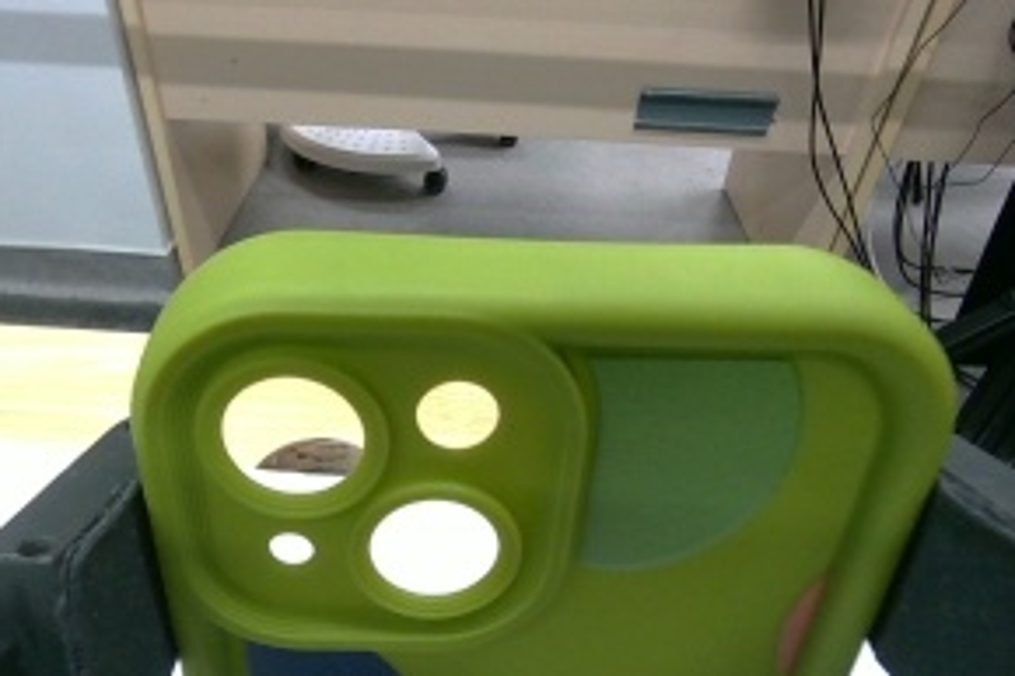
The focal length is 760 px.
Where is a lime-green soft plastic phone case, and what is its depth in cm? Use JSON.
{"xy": [656, 492], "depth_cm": 6.4}
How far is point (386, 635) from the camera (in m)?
0.069
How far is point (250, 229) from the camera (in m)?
1.650
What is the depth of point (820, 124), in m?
1.184
